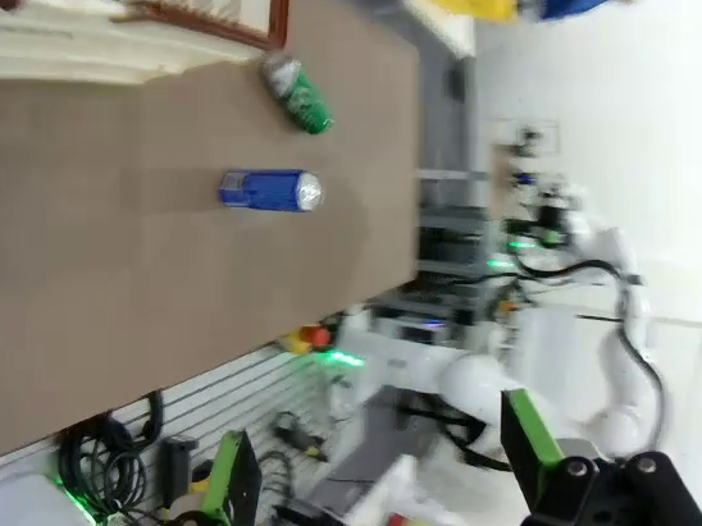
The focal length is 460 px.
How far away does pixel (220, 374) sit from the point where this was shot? 788 millimeters
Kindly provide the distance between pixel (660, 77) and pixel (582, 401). 2899 millimeters
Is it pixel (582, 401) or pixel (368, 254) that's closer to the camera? pixel (368, 254)
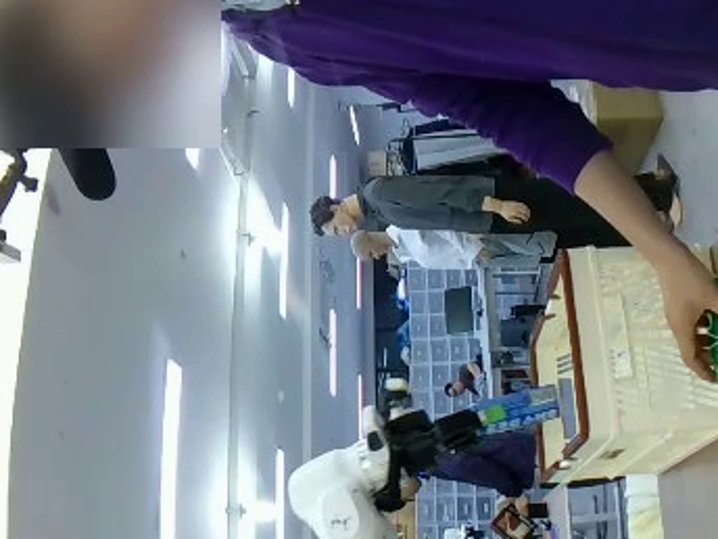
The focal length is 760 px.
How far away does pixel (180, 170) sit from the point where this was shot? 3296 millimeters
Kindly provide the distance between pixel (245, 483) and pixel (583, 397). 2968 millimeters
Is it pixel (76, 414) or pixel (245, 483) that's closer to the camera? pixel (76, 414)
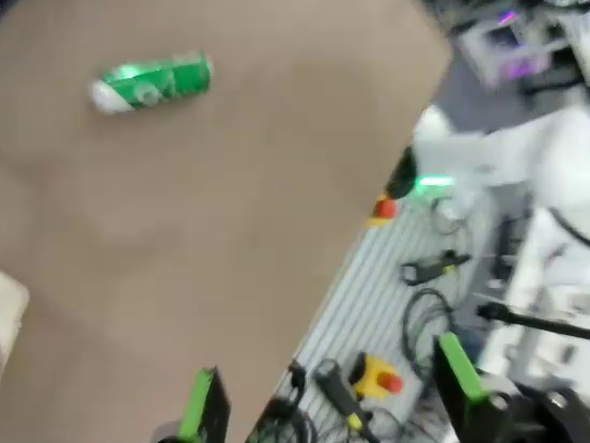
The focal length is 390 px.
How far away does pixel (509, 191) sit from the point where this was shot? 2446 millimeters
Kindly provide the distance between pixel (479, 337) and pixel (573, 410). 991 millimeters
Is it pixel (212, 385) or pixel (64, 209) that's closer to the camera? pixel (212, 385)
